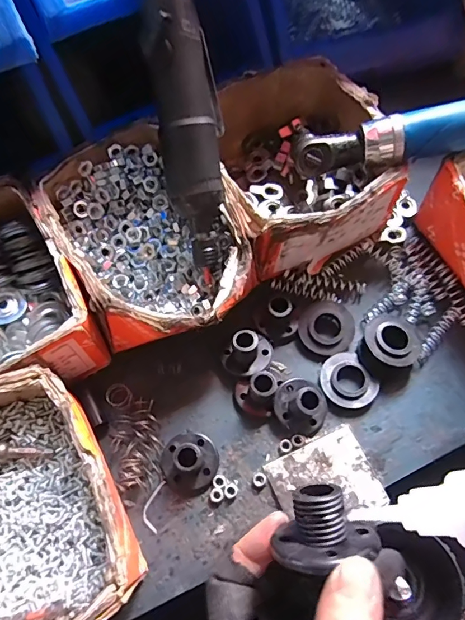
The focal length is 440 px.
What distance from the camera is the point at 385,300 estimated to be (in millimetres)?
385

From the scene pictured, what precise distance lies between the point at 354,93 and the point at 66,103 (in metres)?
0.247

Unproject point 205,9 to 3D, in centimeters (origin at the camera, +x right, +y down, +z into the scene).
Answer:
(-2.5, -26.6, 41.6)

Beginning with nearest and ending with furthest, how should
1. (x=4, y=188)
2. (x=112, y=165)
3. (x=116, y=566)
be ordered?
1. (x=116, y=566)
2. (x=4, y=188)
3. (x=112, y=165)

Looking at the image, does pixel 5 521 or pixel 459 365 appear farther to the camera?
pixel 459 365

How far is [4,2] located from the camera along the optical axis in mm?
275

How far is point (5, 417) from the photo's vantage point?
11.67 inches

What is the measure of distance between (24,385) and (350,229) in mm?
276

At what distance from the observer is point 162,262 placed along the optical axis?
37.6 cm

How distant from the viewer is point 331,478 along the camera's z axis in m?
0.320

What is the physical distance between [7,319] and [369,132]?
0.321 metres

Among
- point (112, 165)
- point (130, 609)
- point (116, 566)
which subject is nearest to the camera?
point (116, 566)

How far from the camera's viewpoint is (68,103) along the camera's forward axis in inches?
15.20

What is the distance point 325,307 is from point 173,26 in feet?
0.744

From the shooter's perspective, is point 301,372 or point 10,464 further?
point 301,372

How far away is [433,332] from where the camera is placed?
0.374 m

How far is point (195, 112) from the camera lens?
12.51 inches

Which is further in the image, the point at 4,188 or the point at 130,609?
the point at 4,188

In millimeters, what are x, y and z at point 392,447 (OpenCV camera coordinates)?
(124, 108, 336)

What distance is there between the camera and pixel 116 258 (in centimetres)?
38.1

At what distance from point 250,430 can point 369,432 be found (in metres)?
0.093

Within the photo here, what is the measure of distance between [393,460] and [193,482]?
6.08 inches

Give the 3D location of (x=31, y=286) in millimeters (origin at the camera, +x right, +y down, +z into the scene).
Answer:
(-168, -19, 365)
